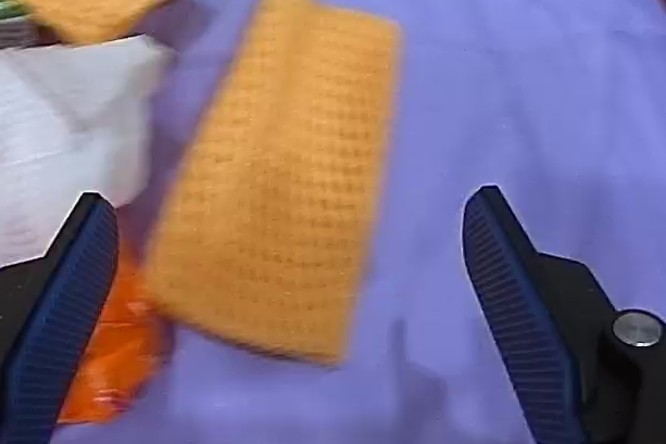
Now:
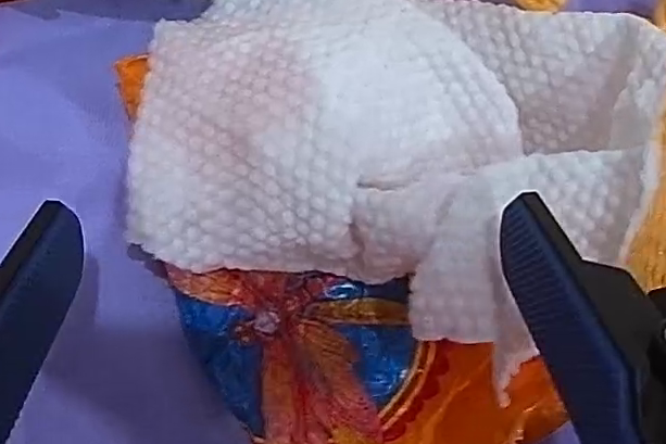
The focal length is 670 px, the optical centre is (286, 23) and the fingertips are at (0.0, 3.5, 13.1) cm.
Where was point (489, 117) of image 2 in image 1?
[39, 132]
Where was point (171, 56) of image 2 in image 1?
out of view
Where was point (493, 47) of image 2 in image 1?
[49, 80]
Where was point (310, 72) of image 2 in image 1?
out of view
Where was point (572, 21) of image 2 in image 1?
[102, 50]
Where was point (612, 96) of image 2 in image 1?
[116, 111]
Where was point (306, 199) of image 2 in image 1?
out of view
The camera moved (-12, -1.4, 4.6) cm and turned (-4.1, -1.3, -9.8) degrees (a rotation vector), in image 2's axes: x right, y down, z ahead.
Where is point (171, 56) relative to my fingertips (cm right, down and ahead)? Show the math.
In image 1: out of view, so can't triangulate
Depth ~ 15.5 cm
Right of the camera = (x - centre x) * depth / focal length = (171 - 286) * 15.5 / 670 = -2.7 cm
Down from the camera = (y - centre y) * depth / focal length = (56 - 23) * 15.5 / 670 = 0.8 cm
From the fingertips = (right, down, depth) - fingertips = (-2.7, 0.8, 15.5) - (0.0, 3.5, 13.1) = (-2.7, -2.7, 2.4) cm
Would the fingertips close on that exact spot? no
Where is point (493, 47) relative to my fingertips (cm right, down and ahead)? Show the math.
In image 1: (49, 80)
Lens distortion: small
Corrected for the turn = (49, 80) rotated by (4.1, 1.3, 9.8) degrees = (64, -8)
Parallax in x = 64 - 493 = -429 px
Pixels from centre = 64 - 286 = -222 px
Depth = (focal length * move right - pixels from centre * move ahead) / parallax = (670 * (-12) - (-222) * 4.6) / (-429) = (-8040 - (-1021.2)) / (-429) = -7018.8 / (-429) = 16.4 cm
Right of the camera = (x - centre x) * depth / focal length = (493 - 286) * 16.4 / 670 = 5.1 cm
Down from the camera = (y - centre y) * depth / focal length = (47 - 23) * 16.4 / 670 = 0.6 cm
From the fingertips = (right, down, depth) - fingertips = (5.1, 0.6, 16.4) - (0.0, 3.5, 13.1) = (5.1, -2.9, 3.3) cm
Would the fingertips close on that exact spot? no
